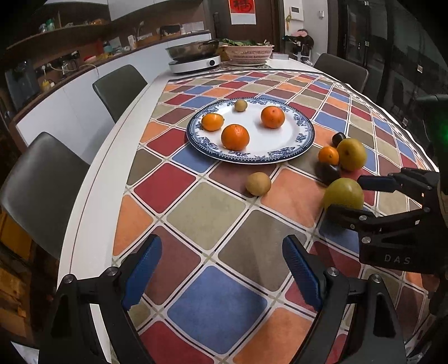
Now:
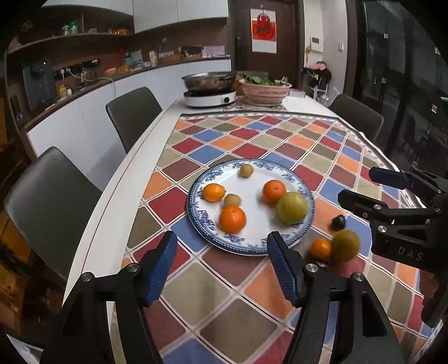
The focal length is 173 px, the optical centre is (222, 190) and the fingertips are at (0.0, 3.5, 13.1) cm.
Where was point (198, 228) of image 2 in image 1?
[202, 149]
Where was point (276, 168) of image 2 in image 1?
[269, 103]
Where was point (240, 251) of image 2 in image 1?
[248, 161]
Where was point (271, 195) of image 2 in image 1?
[269, 117]
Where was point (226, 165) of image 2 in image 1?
[220, 104]
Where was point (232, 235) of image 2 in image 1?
[237, 151]
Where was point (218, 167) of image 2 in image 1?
[213, 106]
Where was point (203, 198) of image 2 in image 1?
[202, 128]
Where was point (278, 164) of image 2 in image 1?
[270, 99]
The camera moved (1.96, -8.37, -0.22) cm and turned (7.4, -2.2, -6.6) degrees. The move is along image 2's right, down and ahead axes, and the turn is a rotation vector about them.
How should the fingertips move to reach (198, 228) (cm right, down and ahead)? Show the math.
In image 1: (202, 149)
Lens distortion: small
With the camera's turn undone = (202, 149) rotated by (-7.4, 2.2, 6.6) degrees = (213, 170)
Shift in y = 170 − 228 = -58 px
Pixels from centre = 170 − 190 = -20 px
Depth = (focal length × move down − pixels from centre × move ahead) ÷ shift = (173 × (-8.37) − (-20) × (-0.22)) ÷ (-58) = (-1448.01 − 4.4) ÷ (-58) = -1452.41 ÷ (-58) = 25.0 cm
Right of the camera ≈ -3.5 cm
Down from the camera ≈ 5.7 cm
From the fingertips = (right, down, depth) − fingertips = (-3.5, 5.7, 25.0) − (0.0, 3.5, 13.1) = (-3.5, 2.2, 11.9) cm
Between the fingers? no
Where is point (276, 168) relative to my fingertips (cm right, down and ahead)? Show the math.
In image 1: (269, 103)
Lens distortion: too large to triangulate
Depth ≈ 33.9 cm
Right of the camera ≈ 11.0 cm
Down from the camera ≈ -4.4 cm
From the fingertips = (right, down, depth) − fingertips = (11.0, -4.4, 33.9) − (0.0, 3.5, 13.1) = (11.0, -7.9, 20.8) cm
Between the fingers? no
